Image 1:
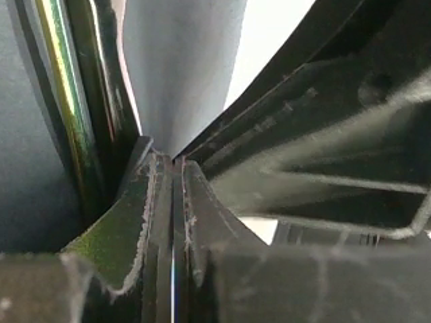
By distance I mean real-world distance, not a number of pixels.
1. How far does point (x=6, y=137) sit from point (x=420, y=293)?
8.8 cm
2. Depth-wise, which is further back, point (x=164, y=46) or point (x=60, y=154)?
Point (x=164, y=46)
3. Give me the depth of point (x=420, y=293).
3.4 cm
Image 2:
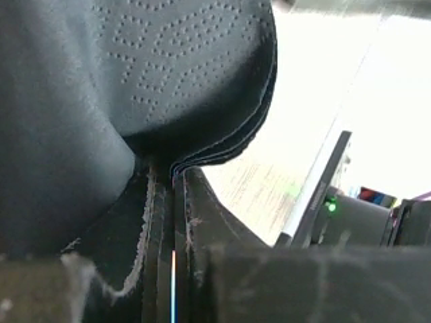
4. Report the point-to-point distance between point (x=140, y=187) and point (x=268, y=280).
8.5 cm
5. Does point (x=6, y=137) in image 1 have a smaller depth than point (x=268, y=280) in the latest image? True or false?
False
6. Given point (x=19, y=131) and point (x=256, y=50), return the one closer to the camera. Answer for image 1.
Point (x=19, y=131)
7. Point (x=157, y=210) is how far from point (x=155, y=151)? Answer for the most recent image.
3.5 cm
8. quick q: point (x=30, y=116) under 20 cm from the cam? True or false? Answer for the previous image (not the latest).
True
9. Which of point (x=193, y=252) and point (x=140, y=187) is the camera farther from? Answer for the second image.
Point (x=140, y=187)
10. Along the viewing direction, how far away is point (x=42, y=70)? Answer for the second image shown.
10.0 cm
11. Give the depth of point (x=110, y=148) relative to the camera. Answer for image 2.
12.0 cm
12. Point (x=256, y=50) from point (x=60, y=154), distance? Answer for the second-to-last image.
17.0 cm
